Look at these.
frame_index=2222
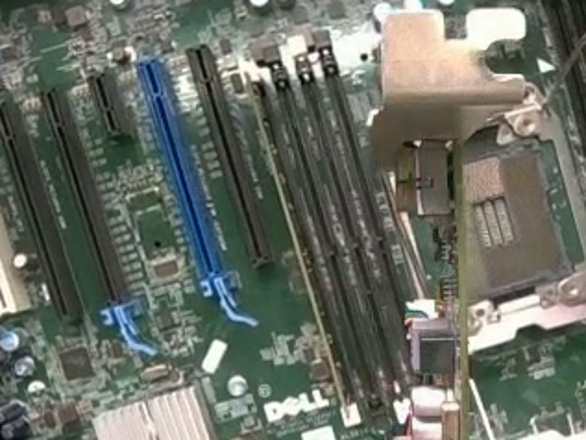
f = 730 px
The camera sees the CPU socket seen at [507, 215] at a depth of twenty-nine centimetres.
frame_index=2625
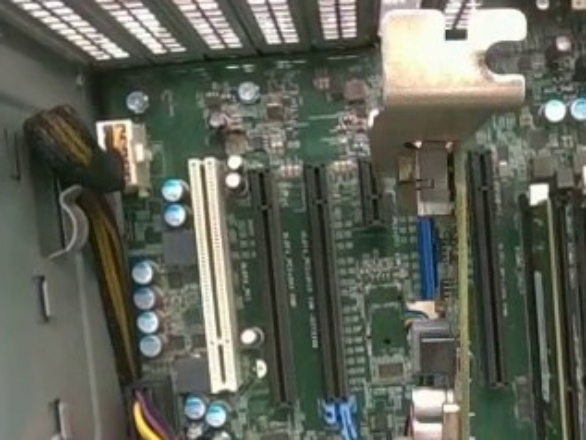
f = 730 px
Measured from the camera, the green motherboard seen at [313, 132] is twenty-eight centimetres away.
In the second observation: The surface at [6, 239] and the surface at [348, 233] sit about twelve centimetres from each other.
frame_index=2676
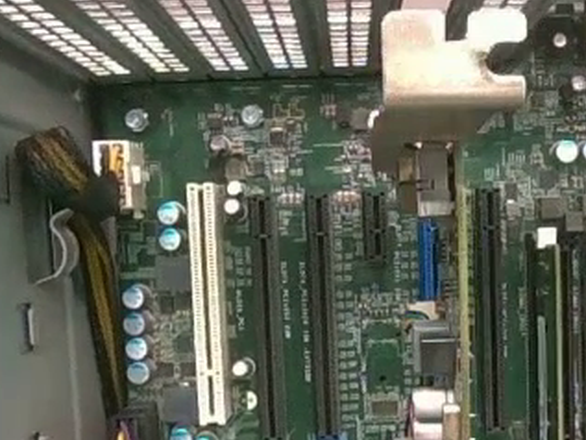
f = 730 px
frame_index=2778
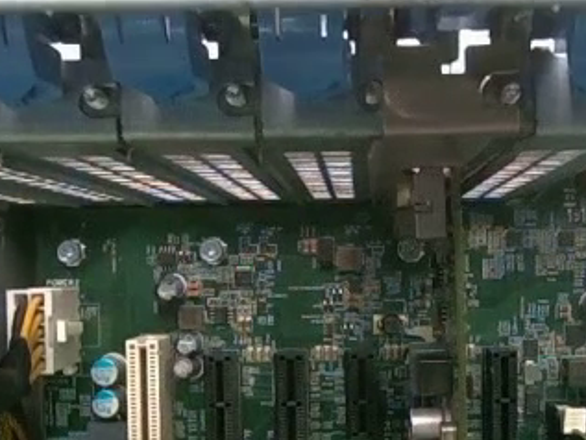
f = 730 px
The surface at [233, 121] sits eleven centimetres from the camera.
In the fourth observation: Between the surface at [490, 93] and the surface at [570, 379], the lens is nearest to the surface at [490, 93].
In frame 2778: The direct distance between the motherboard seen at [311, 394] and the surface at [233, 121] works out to twelve centimetres.
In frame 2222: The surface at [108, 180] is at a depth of thirty-one centimetres.
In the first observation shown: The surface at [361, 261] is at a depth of thirty centimetres.
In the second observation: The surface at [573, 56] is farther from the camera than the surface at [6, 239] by six centimetres.
